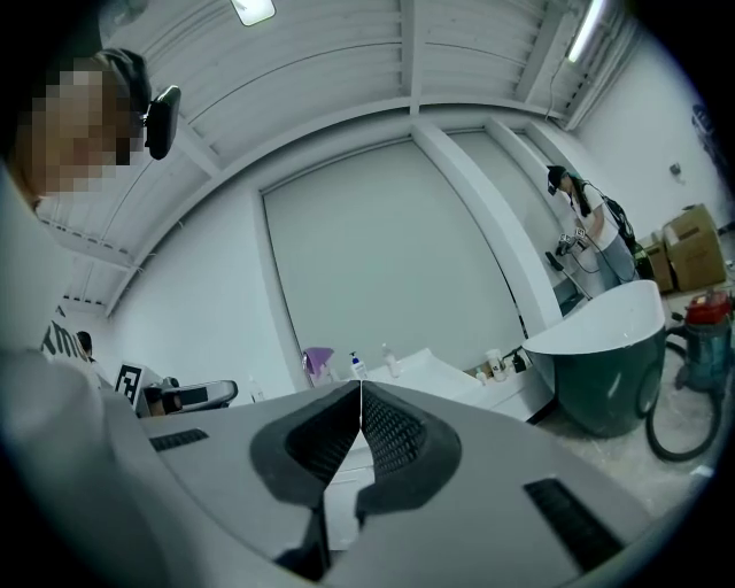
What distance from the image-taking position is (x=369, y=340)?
1.061 m

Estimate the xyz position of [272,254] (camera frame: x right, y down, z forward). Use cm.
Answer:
(-69.4, -33.5, 122.6)

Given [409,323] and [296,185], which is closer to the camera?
[409,323]

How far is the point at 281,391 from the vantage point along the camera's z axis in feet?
2.888

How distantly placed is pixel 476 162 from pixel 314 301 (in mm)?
1878

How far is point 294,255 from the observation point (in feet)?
3.948

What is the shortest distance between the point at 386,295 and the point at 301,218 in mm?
892

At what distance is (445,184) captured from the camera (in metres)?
1.175

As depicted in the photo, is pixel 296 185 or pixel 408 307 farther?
pixel 296 185

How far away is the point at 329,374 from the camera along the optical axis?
78.8 centimetres

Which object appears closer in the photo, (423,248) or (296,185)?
(423,248)

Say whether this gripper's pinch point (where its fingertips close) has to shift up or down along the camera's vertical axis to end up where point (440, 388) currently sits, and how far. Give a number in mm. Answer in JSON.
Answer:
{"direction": "down", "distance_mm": 222}

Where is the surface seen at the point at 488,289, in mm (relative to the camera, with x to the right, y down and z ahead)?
(859, -53, 1026)

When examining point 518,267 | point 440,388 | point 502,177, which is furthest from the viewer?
point 502,177

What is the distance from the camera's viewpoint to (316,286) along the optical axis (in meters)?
1.149

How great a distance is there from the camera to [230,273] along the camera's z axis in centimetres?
105.5

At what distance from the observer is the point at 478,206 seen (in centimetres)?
101.3

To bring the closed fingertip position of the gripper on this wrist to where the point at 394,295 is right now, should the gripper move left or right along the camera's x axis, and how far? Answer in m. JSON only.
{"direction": "right", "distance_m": 0.209}

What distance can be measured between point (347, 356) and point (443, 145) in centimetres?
178.7

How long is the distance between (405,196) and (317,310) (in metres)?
1.063

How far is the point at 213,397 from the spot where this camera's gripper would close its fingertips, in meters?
0.199

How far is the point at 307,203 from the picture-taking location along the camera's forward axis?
49.86 inches

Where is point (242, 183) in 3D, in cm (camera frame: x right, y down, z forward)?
(-108.0, -103.5, 120.5)

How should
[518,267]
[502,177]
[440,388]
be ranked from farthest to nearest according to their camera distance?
[502,177] → [518,267] → [440,388]

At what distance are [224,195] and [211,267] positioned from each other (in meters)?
0.731

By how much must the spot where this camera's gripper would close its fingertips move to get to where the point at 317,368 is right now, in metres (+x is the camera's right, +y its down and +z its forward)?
(-0.191, 0.257, 0.611)

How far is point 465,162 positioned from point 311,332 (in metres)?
1.701
